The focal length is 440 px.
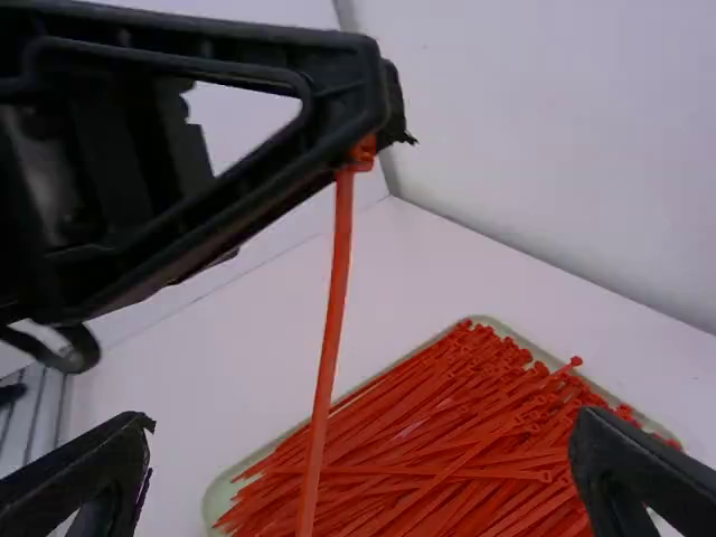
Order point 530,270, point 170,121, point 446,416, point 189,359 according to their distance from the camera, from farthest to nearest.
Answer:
point 189,359
point 530,270
point 446,416
point 170,121

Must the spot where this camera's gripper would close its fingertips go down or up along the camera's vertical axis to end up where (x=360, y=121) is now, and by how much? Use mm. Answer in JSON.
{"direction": "up", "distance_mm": 61}

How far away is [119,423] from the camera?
86mm

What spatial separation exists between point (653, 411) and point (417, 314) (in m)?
0.279

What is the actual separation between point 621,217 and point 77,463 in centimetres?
54.7

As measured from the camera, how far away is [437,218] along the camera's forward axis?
30.83 inches

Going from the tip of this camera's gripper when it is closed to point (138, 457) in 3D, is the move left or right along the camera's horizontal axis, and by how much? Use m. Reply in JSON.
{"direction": "left", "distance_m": 0.048}

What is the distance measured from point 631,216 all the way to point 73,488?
0.542 m

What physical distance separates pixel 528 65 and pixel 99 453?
560 millimetres

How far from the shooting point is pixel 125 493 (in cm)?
8.7

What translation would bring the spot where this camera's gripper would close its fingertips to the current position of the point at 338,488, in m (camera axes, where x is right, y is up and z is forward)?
(-0.020, -0.162, 0.305)

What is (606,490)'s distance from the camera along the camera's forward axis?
82mm

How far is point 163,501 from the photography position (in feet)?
1.512

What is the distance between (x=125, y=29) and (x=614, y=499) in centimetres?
12.4

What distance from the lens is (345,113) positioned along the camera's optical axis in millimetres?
77

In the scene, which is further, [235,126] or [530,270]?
[235,126]

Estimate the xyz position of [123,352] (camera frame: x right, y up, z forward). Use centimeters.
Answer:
(-39.4, -13.2, 72.7)

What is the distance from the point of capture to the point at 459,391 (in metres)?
0.442

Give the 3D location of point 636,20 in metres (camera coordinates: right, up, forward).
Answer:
(0.245, 0.224, 0.385)

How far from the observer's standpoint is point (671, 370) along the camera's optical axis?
41.5 centimetres

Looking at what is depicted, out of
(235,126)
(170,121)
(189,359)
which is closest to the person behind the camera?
(170,121)

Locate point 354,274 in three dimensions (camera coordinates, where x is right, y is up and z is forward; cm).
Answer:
(-0.9, -0.1, 71.2)

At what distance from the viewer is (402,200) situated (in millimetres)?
888

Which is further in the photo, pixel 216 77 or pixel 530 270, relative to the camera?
pixel 530 270

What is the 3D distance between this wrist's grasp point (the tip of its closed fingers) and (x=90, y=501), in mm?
52

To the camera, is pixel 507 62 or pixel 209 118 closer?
pixel 507 62

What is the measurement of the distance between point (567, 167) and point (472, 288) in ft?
0.626
